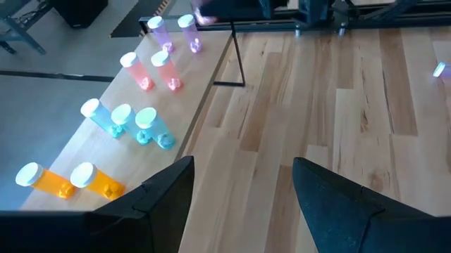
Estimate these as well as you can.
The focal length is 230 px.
Query: Need to align with the magenta bottle near (156, 23): what's my horizontal and vertical correction in centimetres?
Result: left by 13 centimeters, up by 9 centimeters
Query: In the image from the wrist camera, what shift lines the gripper up on the orange bottle near (35, 176) in centimetres?
Result: left by 23 centimeters, down by 8 centimeters
